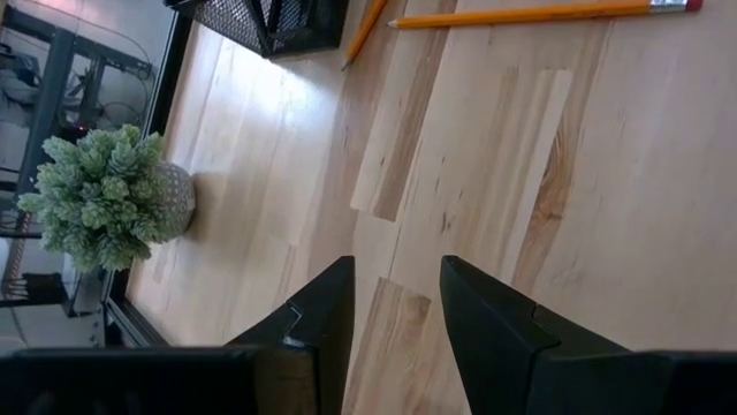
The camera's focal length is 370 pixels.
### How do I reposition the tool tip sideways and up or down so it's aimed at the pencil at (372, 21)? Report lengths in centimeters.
The in-plane displacement between the gripper axis and the pencil at (372, 21) amounts to 1.0 cm to the left and 9.6 cm up.

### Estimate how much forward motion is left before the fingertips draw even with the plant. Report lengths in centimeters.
The gripper's remaining advance to be level with the plant is 21.7 cm.

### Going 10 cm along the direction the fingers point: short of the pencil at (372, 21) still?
Yes.

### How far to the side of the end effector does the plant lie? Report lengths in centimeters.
Centering the tool tip on the plant calls for a sideways translation of 25.7 cm to the left.

